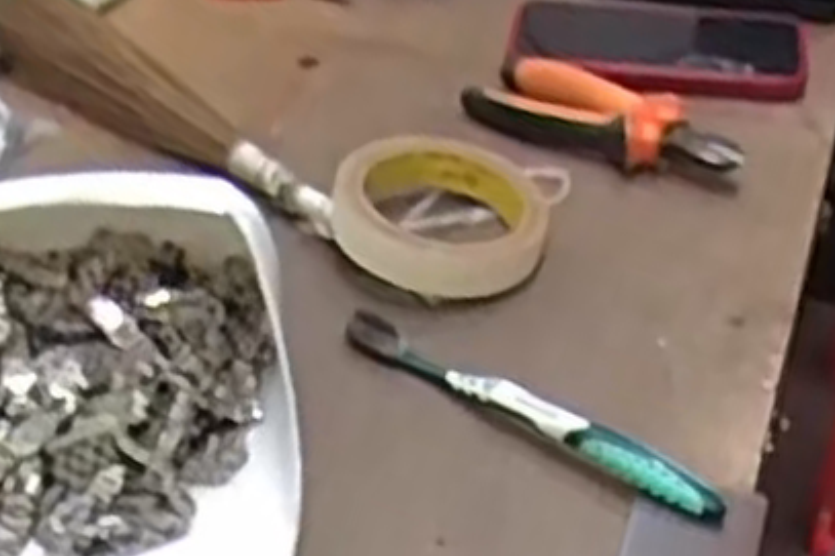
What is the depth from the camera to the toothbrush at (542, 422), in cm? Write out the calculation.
Edges: (348, 321), (725, 511)
Actual span across the view ~ 16.9 cm
Span in pixels = sqrt((725 - 348)**2 + (511 - 321)**2) = 422 px
Focal length ~ 1440 px
Distance from the camera = focal length * actual span / span in pixels = 1440 * 16.9 / 422 = 57.7 cm
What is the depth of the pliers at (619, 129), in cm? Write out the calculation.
Edges: (468, 86), (741, 169)
Actual span across the view ~ 14.8 cm
Span in pixels = sqrt((741 - 468)**2 + (169 - 86)**2) = 285 px
Distance from the camera = focal length * actual span / span in pixels = 1440 * 14.8 / 285 = 74.8 cm
